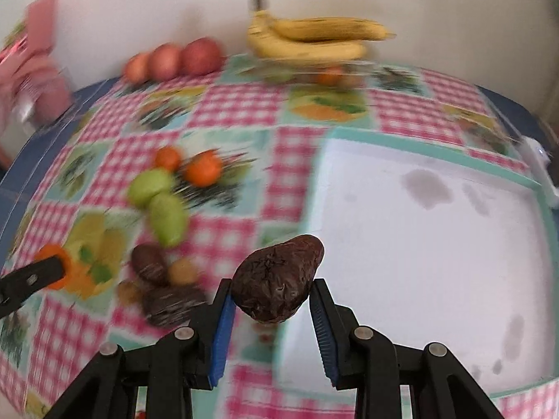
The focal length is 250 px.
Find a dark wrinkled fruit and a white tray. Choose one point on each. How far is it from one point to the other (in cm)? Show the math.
Dark wrinkled fruit: pixel (272, 282), depth: about 10.5 cm
White tray: pixel (440, 242), depth: about 19.4 cm
Offset across the image: about 15.5 cm
Depth offset = 19.4 - 10.5 = 8.9 cm
Straight-line distance = sqrt(offset across the image^2 + depth offset^2) = sqrt(15.5^2 + 8.9^2) = 17.9 cm
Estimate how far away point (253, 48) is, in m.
0.296
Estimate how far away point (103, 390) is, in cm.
4.7
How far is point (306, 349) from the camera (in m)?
0.169
